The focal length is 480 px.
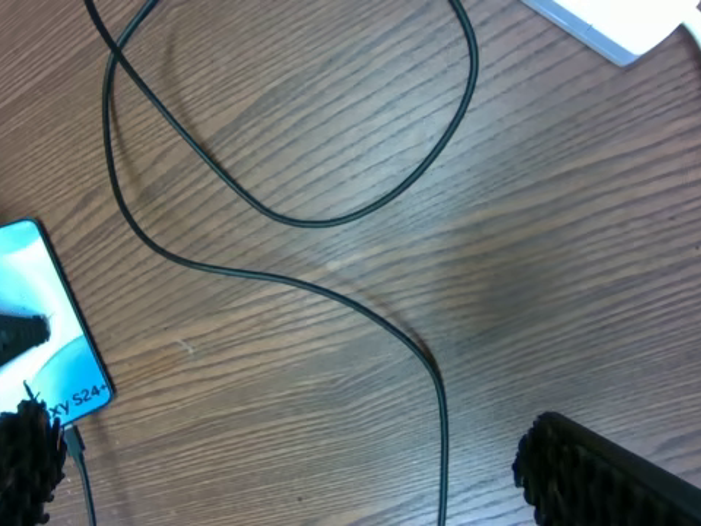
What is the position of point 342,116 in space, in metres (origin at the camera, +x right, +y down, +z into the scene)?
(-0.006, -0.092, 0.297)

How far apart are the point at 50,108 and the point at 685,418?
465 mm

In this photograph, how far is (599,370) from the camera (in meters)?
0.287

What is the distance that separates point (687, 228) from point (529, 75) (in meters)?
0.118

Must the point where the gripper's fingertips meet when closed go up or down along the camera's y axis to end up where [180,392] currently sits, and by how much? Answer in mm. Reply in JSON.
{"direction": "down", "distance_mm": 62}

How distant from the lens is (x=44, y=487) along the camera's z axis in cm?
8.2

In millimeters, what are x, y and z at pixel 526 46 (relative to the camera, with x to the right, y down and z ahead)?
(97, -121, 274)

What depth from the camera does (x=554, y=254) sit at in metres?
0.284

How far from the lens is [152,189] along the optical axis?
32.8cm

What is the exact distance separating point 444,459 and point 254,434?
131 millimetres

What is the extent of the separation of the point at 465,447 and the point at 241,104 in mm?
265

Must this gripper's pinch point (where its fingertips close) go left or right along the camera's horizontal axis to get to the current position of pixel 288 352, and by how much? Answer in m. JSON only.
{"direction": "left", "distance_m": 0.033}

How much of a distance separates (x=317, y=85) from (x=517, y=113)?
12.0 cm

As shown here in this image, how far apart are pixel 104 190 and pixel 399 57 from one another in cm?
22.9

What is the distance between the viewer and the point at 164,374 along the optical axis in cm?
34.4

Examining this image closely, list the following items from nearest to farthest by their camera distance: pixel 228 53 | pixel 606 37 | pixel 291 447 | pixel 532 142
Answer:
pixel 606 37 → pixel 532 142 → pixel 228 53 → pixel 291 447

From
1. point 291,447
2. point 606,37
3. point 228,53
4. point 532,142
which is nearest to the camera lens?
point 606,37

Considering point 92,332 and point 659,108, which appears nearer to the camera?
point 659,108

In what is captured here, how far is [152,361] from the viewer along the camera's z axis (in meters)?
0.345

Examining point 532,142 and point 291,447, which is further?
point 291,447

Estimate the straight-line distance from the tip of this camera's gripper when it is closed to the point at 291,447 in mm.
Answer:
257

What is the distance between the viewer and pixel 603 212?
0.277 metres

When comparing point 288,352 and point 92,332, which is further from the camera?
point 92,332

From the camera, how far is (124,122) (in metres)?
0.327

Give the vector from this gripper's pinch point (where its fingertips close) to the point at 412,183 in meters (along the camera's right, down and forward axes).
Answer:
(0.047, -0.083, 0.199)

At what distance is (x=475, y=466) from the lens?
0.308 metres

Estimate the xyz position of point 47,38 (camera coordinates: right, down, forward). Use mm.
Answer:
(-227, -169, 331)
